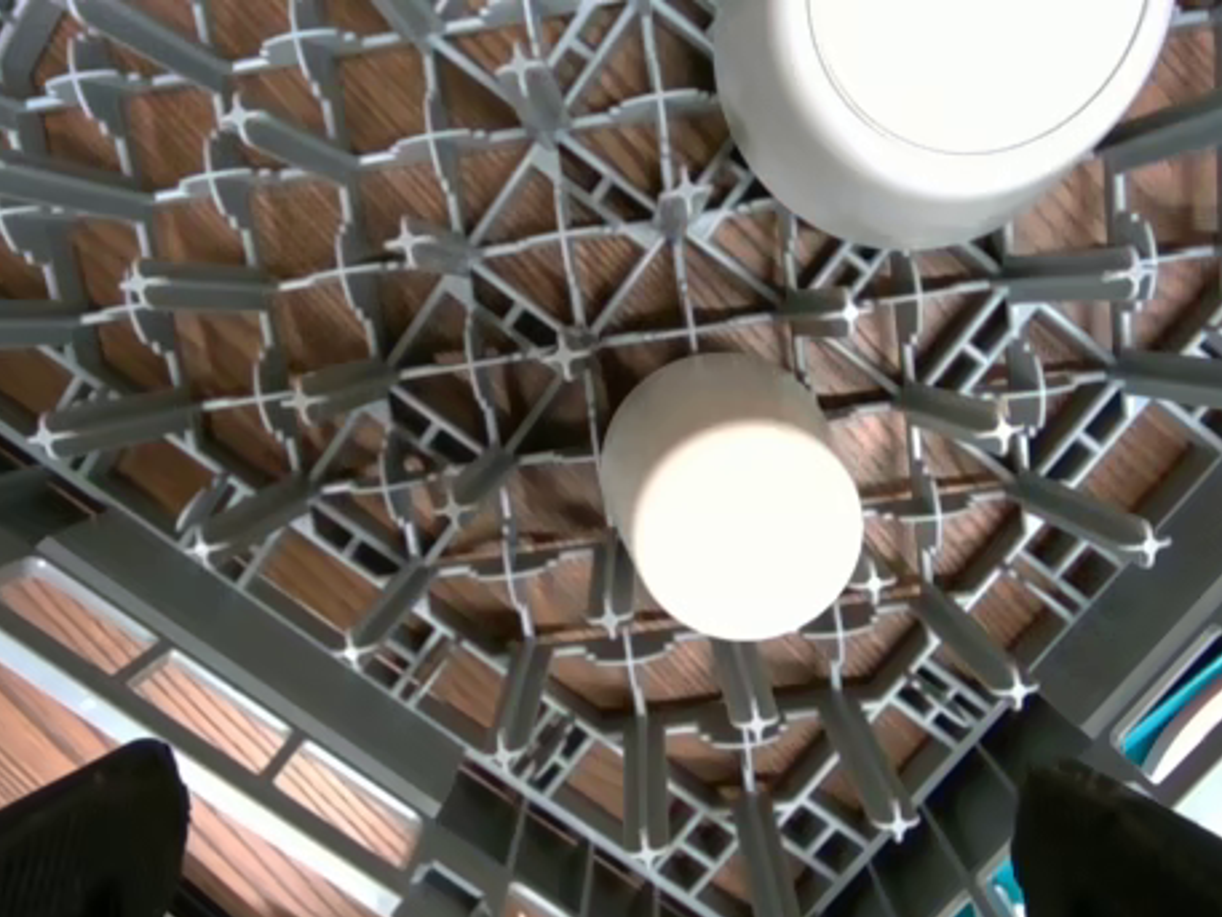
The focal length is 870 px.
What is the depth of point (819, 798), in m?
0.340
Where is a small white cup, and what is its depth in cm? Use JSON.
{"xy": [728, 490], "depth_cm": 20.9}
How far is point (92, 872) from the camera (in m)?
0.079
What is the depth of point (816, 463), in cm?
20.8
